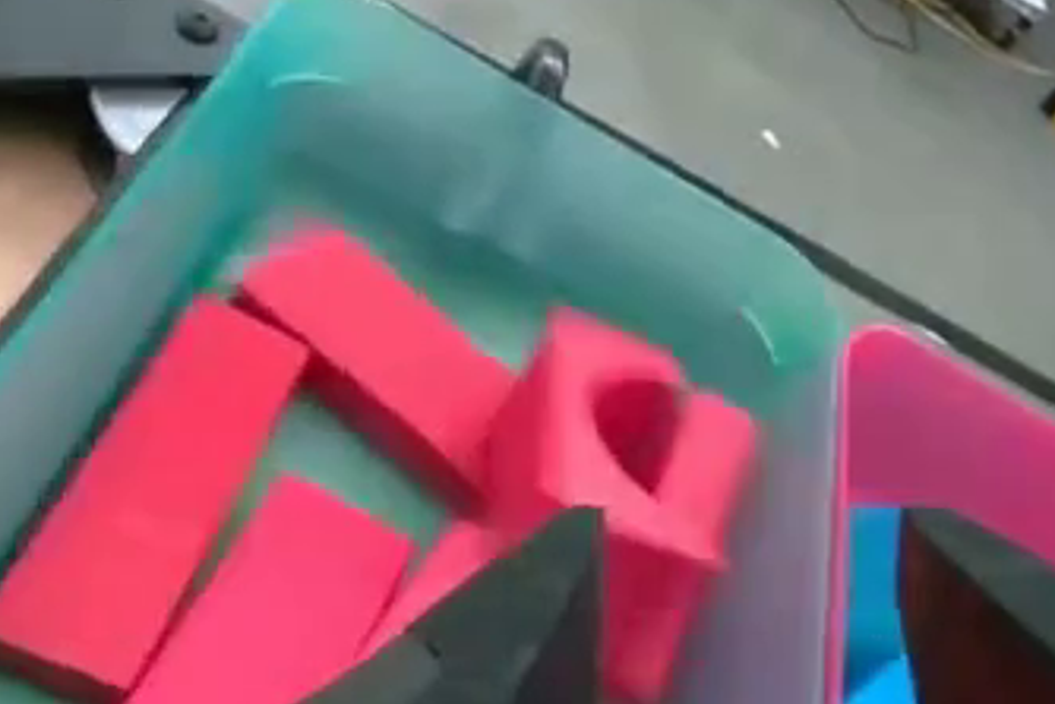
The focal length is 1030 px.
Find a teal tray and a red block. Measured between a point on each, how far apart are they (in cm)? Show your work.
Teal tray: at (358, 127), depth: about 22.1 cm
Red block: at (86, 601), depth: about 16.8 cm
Offset across the image: about 9.6 cm
Depth offset = 22.1 - 16.8 = 5.3 cm
Distance = sqrt(offset across the image^2 + depth offset^2) = sqrt(9.6^2 + 5.3^2) = 11.0 cm
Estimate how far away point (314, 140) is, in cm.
22.2
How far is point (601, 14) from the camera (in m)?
1.88
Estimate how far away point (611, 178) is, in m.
0.22
